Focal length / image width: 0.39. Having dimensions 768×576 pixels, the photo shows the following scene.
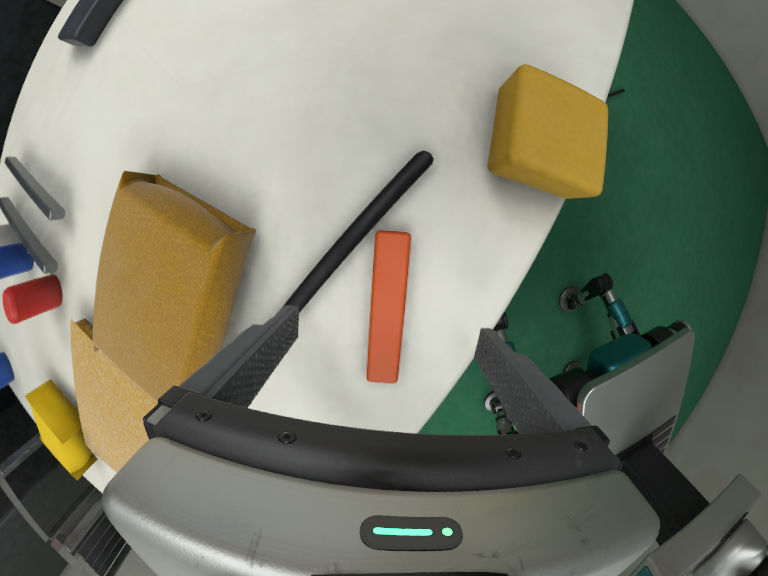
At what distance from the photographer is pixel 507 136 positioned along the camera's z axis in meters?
0.187

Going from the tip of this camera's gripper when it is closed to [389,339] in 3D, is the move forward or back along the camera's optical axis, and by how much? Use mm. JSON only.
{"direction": "forward", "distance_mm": 53}

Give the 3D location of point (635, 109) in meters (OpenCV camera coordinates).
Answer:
(1.147, -0.814, 0.830)

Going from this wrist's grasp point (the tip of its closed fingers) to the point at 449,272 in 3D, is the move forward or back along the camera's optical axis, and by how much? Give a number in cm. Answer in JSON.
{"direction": "forward", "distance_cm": 5.2}

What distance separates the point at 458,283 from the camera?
259mm

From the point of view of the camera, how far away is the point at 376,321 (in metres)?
0.255

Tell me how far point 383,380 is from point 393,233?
0.439 feet

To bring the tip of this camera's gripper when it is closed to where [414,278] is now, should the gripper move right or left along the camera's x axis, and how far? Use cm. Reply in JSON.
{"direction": "right", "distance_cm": 2.3}

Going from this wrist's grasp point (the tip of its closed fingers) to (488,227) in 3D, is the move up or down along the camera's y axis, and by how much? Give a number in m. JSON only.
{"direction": "up", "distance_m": 0.086}

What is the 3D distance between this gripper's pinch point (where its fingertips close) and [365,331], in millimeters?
68

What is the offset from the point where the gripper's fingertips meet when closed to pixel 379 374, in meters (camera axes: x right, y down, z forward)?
(-0.008, 0.048, 0.061)

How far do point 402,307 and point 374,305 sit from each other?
0.024 m

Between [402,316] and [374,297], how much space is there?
29 millimetres

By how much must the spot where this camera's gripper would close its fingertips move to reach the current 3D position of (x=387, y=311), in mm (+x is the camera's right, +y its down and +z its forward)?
(-1, -12, 47)

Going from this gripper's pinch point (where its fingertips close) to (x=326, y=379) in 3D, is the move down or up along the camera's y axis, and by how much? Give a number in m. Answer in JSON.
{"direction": "down", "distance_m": 0.059}

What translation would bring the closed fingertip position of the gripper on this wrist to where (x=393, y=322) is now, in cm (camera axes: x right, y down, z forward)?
(0.5, -0.2, 4.9)

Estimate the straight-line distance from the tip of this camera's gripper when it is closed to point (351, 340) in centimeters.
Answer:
7.6

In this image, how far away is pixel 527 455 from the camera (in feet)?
0.210

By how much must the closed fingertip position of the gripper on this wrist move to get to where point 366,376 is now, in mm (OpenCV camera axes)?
(-20, 51, 65)

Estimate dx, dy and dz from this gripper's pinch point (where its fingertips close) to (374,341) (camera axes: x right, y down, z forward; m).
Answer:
(-0.012, 0.015, 0.053)
